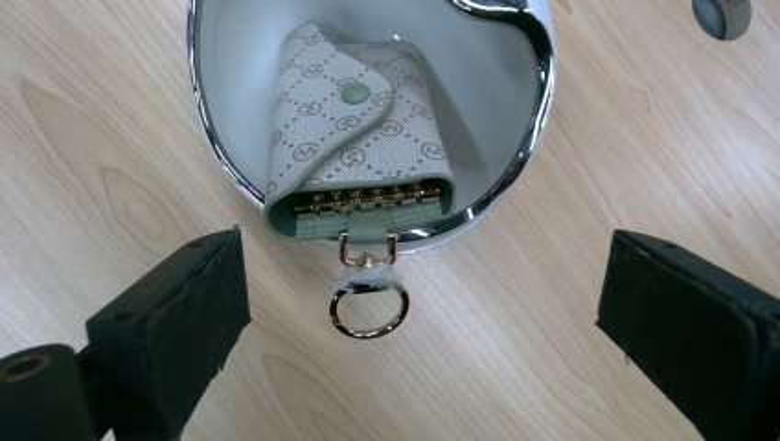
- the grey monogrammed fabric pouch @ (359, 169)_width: 5.8 centimetres
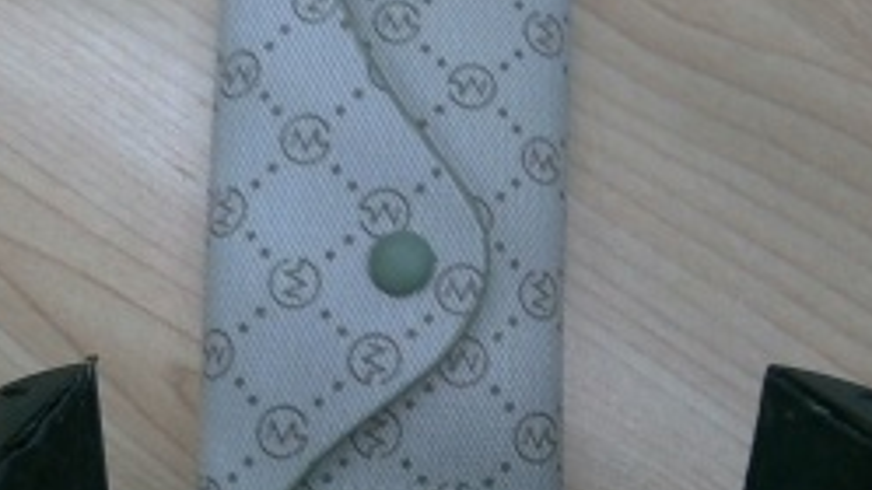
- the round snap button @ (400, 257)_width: 1.0 centimetres
